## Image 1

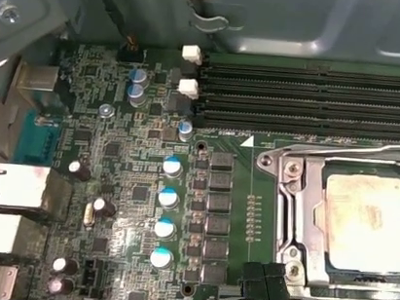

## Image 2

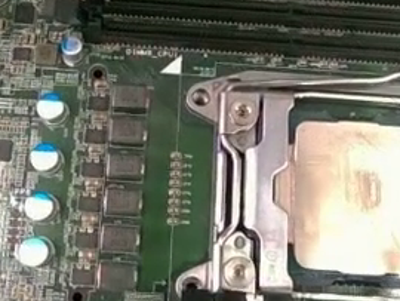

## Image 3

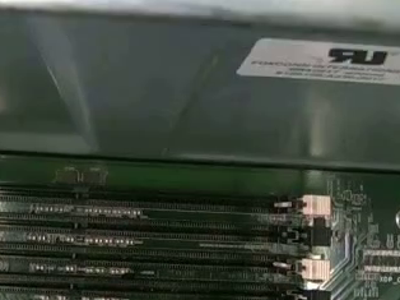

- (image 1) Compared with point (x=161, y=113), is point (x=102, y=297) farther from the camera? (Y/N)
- N
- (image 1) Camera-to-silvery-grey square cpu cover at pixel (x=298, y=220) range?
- Around 6.8 inches.
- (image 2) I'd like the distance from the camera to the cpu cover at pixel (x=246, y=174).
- Around 6.8 inches.
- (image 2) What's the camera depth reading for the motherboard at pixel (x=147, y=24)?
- About 7.2 inches from the camera.
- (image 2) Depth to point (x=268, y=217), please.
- Looks like 6.7 inches.
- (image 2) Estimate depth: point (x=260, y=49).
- Roughly 7.3 inches.
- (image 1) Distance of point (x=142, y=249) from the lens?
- Approximately 6.9 inches.
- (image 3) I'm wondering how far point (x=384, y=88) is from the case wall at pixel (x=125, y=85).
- Somewhere around 1.8 inches.
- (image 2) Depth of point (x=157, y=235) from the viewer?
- 6.8 inches.
